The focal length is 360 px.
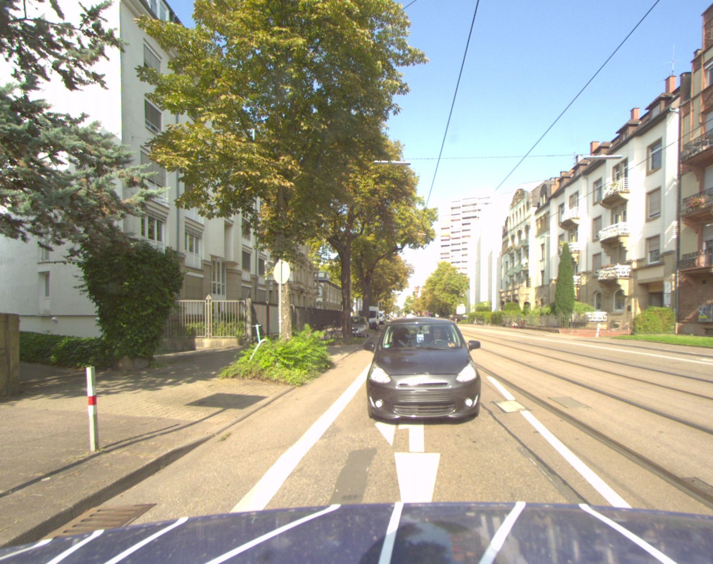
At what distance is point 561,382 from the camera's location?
7.62m

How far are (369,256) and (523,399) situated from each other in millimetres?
22397

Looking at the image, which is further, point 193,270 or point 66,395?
point 193,270

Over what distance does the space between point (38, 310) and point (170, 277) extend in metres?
18.3

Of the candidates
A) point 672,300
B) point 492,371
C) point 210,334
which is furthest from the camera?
point 672,300

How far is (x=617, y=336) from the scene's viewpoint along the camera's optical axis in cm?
2212

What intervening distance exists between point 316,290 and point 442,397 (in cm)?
5435

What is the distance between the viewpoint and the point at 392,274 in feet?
157

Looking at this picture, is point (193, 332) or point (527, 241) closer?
point (193, 332)

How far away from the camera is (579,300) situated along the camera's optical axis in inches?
1358

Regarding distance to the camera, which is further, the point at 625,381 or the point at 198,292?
the point at 198,292

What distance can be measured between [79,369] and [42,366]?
1970 millimetres

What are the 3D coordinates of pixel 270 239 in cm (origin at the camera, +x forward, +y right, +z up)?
(1074, -233, 116)

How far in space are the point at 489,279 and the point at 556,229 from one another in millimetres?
35173

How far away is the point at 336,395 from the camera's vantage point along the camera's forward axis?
761 centimetres

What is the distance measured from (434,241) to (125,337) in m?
28.8

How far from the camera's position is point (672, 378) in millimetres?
7818

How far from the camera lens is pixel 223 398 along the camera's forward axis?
7360 mm

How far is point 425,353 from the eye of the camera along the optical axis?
6.17 metres

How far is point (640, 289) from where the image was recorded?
84.3 ft

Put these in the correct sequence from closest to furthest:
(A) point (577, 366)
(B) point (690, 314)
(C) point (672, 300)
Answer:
(A) point (577, 366)
(B) point (690, 314)
(C) point (672, 300)

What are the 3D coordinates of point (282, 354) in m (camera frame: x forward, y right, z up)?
(8.80, -1.73, -1.77)

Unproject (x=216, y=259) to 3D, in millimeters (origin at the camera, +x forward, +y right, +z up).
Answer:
(28259, -10075, 1463)
